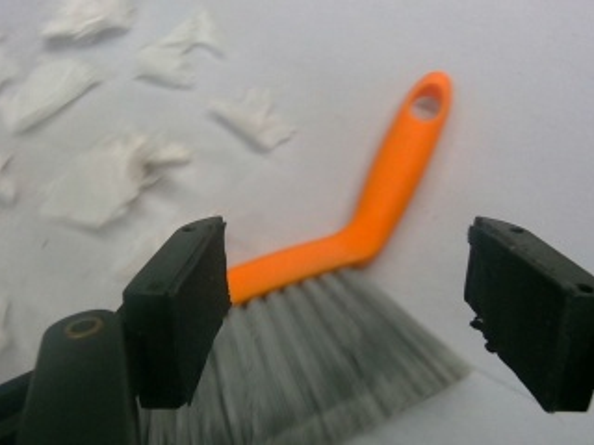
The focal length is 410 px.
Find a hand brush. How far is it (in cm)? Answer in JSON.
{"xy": [327, 360], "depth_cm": 15.9}
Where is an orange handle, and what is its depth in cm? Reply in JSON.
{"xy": [346, 249], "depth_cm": 17.3}
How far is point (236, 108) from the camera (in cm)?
22.3
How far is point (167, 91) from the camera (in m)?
0.23
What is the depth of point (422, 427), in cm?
15.8
